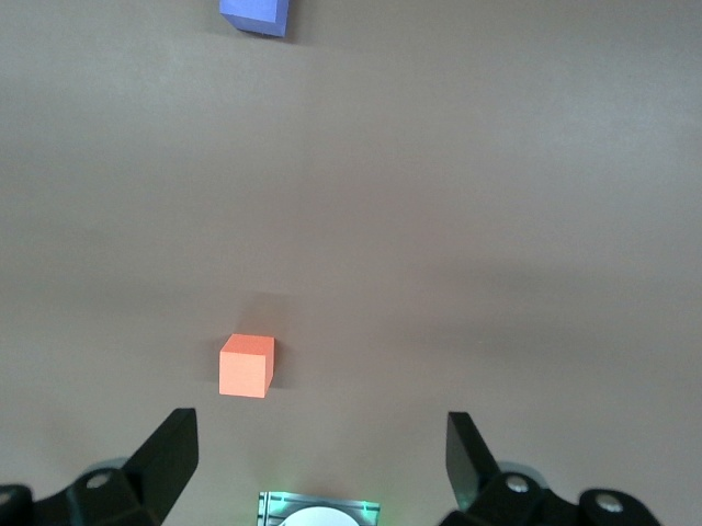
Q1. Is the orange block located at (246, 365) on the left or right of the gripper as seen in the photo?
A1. left

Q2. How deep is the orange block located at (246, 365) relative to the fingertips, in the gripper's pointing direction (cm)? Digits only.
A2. 38.0

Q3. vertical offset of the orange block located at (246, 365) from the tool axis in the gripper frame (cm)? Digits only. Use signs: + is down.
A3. 11.7

